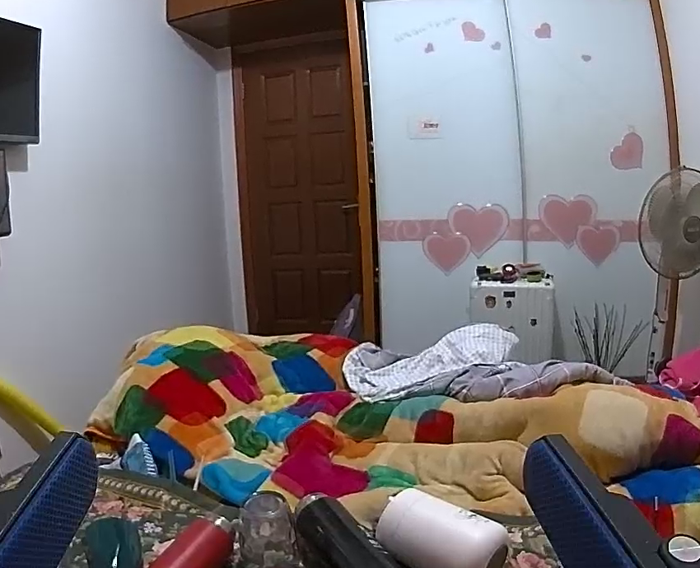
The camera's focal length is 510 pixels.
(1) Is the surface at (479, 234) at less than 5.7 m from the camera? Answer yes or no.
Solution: yes
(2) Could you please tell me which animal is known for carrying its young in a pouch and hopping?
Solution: The kangaroo
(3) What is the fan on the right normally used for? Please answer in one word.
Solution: Cooling
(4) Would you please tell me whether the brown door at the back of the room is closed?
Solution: Yes, it is closed.
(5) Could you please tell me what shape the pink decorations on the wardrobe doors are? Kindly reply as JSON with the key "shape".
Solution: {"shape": "heart"}
